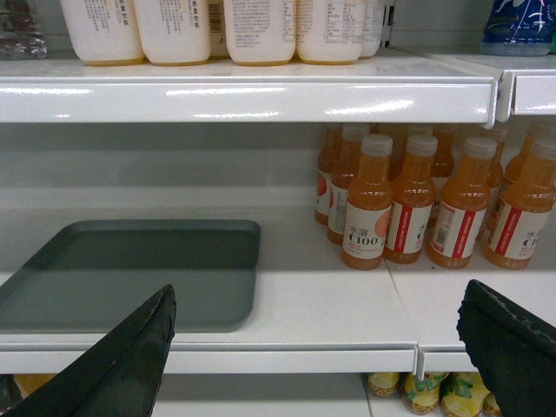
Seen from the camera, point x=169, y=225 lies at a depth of 62.9cm.
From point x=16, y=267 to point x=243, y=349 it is 40.0cm.
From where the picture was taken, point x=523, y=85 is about 25.7cm away.
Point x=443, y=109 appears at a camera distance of 26.6cm.
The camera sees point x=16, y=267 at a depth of 54.0cm.
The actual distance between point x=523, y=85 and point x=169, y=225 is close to 54.7cm.
